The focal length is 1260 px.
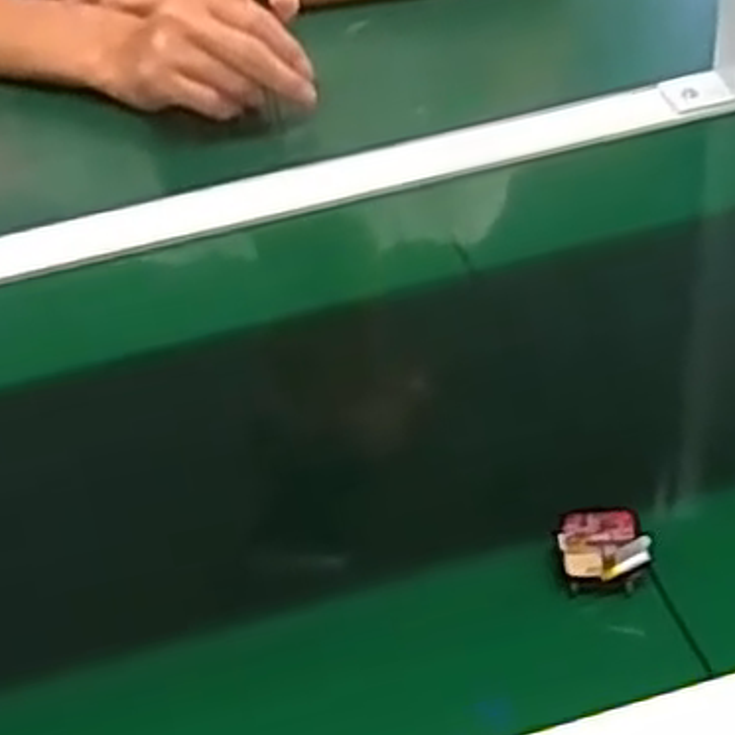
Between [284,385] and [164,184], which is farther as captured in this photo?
[284,385]

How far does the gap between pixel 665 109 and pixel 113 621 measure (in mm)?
805

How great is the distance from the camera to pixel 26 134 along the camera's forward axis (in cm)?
89.4

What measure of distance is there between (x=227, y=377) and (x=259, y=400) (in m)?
0.040

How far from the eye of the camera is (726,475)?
0.969 m

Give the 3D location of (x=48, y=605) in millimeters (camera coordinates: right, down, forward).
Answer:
(-337, 253, 1329)

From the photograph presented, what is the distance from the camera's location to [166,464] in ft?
4.205

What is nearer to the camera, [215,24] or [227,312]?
[215,24]

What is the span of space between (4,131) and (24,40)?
0.061m

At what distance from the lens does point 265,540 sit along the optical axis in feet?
4.292

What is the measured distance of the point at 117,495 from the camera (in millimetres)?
1287

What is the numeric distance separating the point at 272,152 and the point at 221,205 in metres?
0.050

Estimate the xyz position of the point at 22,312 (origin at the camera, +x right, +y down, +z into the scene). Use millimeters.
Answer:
(-324, -48, 1224)

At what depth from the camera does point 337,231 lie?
47.43 inches

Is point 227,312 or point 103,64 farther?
point 227,312

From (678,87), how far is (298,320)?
0.538 m

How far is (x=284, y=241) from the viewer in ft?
3.942

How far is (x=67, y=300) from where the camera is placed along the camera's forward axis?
121.3 cm

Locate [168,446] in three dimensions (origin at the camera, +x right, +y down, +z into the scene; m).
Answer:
(-0.199, 0.081, 1.280)

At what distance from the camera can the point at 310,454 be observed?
4.261 feet

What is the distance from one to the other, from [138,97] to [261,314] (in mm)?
390
